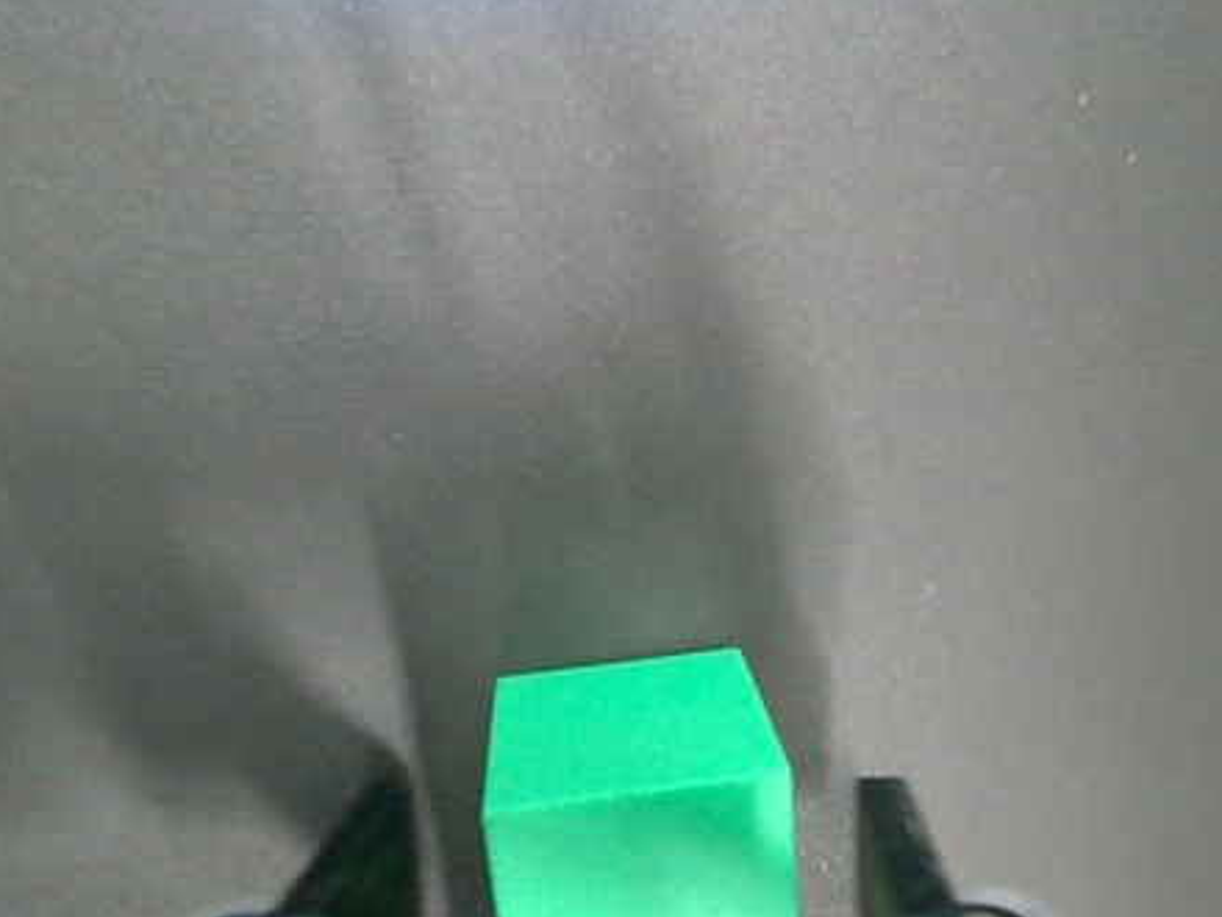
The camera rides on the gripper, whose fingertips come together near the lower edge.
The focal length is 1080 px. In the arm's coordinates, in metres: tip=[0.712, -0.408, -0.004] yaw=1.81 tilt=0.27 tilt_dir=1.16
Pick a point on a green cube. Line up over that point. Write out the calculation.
Green cube: at (637, 815)
Going straight down, the gripper lands at: (638, 874)
Gap right in the image: about -0.004 m
Gap up in the image: about 0.032 m
Image right, in the arm's axes = (cos(yaw), sin(yaw)) = (cos(1.81), sin(1.81)) = (-0.237, 0.972)
Image up, in the arm's axes = (-sin(yaw), cos(yaw)) = (-0.972, -0.237)
Move = gap right * image right + gap up * image up = -0.004 * (-0.237, 0.972) + 0.032 * (-0.972, -0.237) = (-0.030, -0.011) m
Target = tip + move = (0.712, -0.408) + (-0.030, -0.011) = (0.682, -0.419) m
Length of the move = sqrt((-0.030)^2 + (-0.011)^2) = 0.032 m
Lined up before moving (within 0.02 m)? 0.032 >= 0.02, so no
